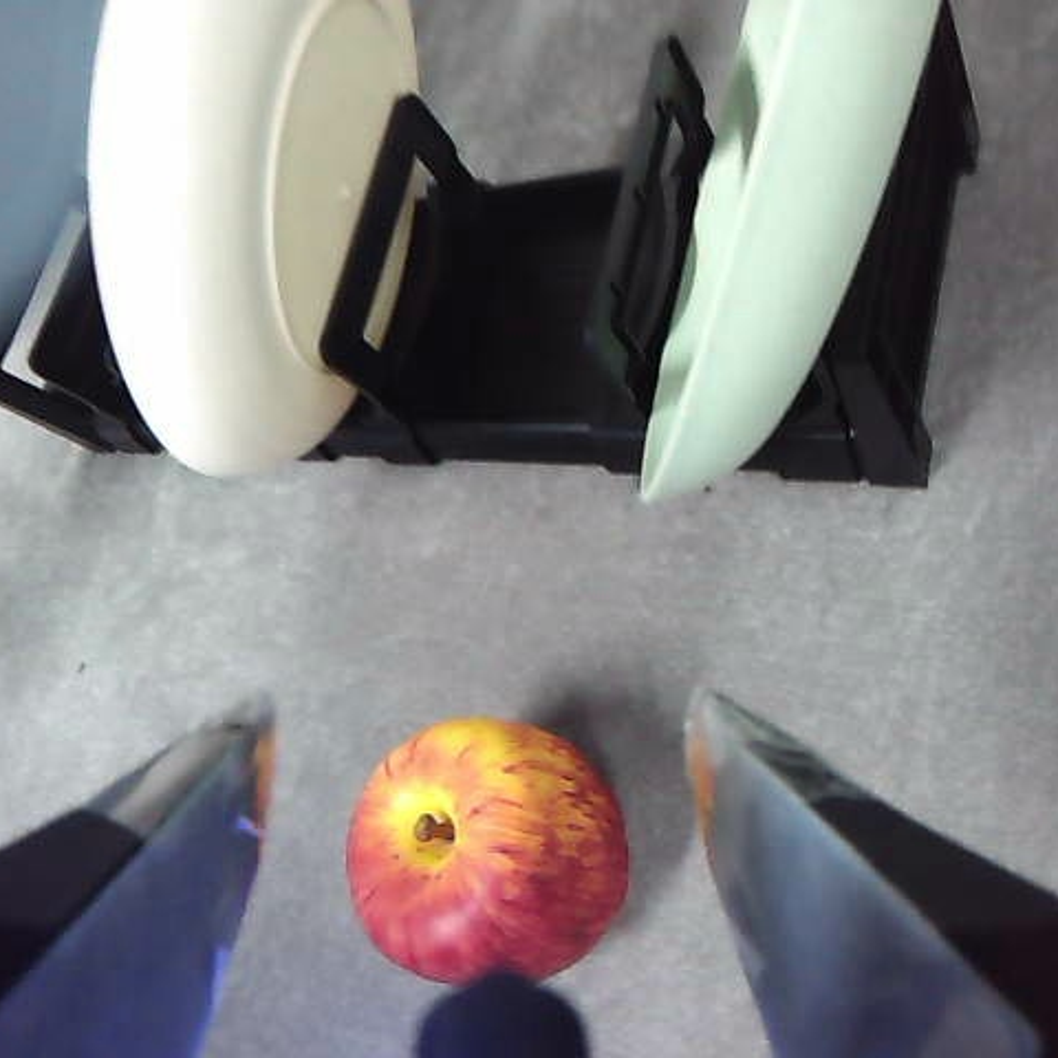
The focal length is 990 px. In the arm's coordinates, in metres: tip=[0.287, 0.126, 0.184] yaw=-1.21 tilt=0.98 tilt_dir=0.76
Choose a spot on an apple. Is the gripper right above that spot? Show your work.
Apple: pixel (481, 849)
Spot straight below the gripper: (799, 897)
Error right in the image: about -0.062 m
Error up in the image: about 0.006 m
Image right, in the arm's axes = (cos(yaw), sin(yaw)) = (cos(-1.21), sin(-1.21)) = (0.353, -0.936)
Image up, in the arm's axes = (-sin(yaw), cos(yaw)) = (0.936, 0.353)
Move = error right * image right + error up * image up = -0.062 * (0.353, -0.936) + 0.006 * (0.936, 0.353) = (-0.016, 0.060) m
Goal = tip + move = (0.287, 0.126) + (-0.016, 0.060) = (0.271, 0.186) m
Length of the move = sqrt((-0.016)^2 + 0.060^2) = 0.062 m
Lined up (within 0.02 m)? 0.062 >= 0.02, so no
